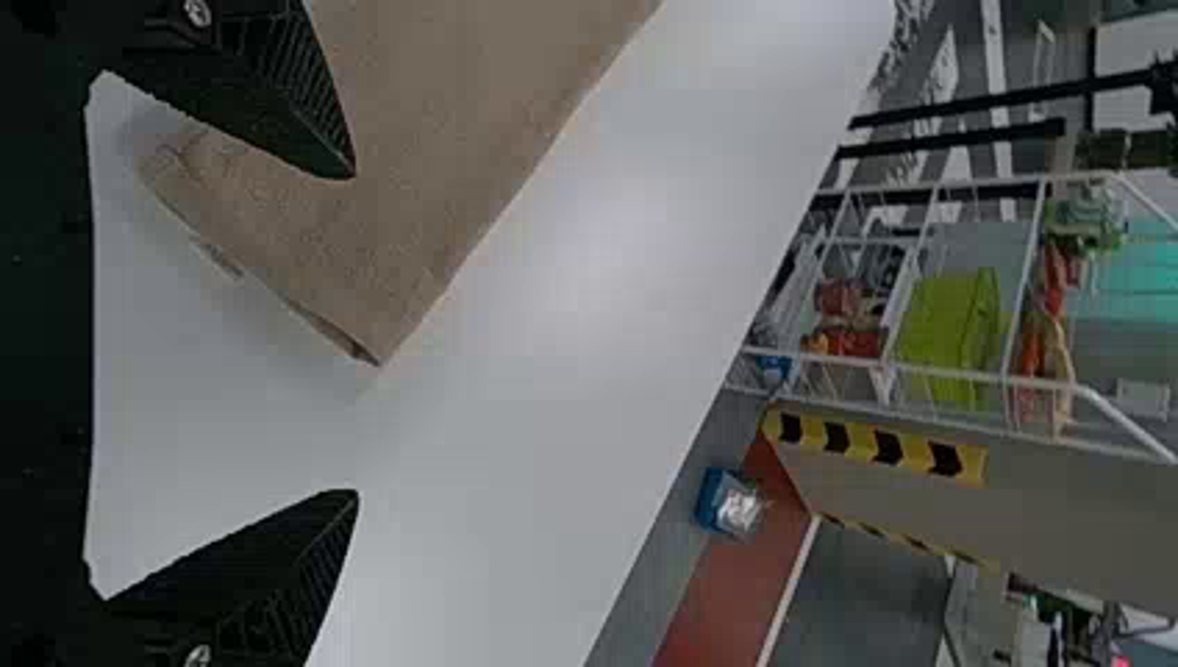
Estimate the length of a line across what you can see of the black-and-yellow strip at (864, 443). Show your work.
Real size ≈ 80.8 cm
Opposite edges: (762, 424), (986, 467)
Apparent size = sqrt((986 - 762)^2 + (467 - 424)^2) = 228 px
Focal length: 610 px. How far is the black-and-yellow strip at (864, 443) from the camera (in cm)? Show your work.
Depth = focal length * real size / apparent size = 610 * 80.8 / 228 = 216.2 cm
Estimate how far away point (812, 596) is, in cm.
309.5
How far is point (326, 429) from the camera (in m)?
0.368
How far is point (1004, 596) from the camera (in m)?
5.751
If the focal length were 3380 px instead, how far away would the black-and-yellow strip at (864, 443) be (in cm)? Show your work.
Depth = focal length * real size / apparent size = 3380 * 80.8 / 228 = 1197.8 cm
